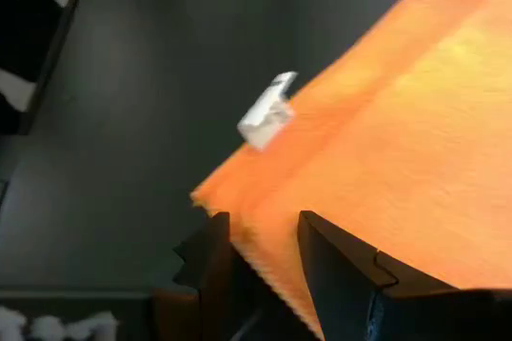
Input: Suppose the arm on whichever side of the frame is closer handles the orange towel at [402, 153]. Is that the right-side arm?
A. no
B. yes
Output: B.
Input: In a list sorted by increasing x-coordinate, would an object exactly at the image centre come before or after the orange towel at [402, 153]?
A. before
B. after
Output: A.
